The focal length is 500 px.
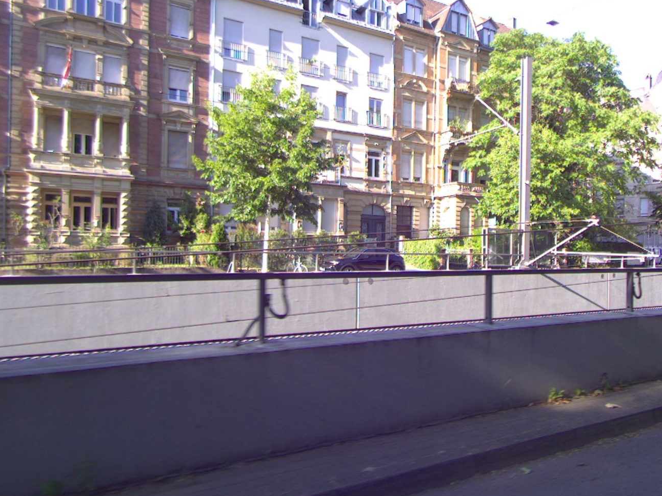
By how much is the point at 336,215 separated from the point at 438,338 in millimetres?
18108

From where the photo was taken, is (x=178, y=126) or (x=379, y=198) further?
(x=379, y=198)

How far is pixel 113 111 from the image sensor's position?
84.4ft

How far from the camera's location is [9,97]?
2531 cm

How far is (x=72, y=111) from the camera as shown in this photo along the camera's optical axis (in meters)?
26.4

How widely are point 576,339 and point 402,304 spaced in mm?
8729

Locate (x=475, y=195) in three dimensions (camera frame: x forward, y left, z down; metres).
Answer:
(35.71, -10.50, -3.62)

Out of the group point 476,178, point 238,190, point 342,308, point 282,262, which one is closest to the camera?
point 342,308

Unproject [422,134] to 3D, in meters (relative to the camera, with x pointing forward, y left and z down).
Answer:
(36.32, -6.71, -7.96)

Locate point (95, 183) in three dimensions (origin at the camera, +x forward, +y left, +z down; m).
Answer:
(25.40, 11.34, -3.03)

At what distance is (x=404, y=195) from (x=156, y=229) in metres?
16.8

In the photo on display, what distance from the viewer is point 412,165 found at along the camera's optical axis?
3624 cm

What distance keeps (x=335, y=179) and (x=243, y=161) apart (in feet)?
35.2

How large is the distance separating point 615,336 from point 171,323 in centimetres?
839

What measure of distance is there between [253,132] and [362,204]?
15.8 m

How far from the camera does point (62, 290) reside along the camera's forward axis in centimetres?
980

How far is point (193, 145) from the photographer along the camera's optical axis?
2923 centimetres

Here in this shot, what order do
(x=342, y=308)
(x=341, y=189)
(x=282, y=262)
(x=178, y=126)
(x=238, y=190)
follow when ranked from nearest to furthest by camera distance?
1. (x=342, y=308)
2. (x=238, y=190)
3. (x=282, y=262)
4. (x=178, y=126)
5. (x=341, y=189)

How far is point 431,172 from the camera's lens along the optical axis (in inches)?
1443

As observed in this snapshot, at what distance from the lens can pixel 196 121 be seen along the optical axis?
29.4m

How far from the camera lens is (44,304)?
9.71 metres

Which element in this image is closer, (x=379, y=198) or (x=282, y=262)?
(x=282, y=262)

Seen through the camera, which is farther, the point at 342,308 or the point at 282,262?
the point at 282,262
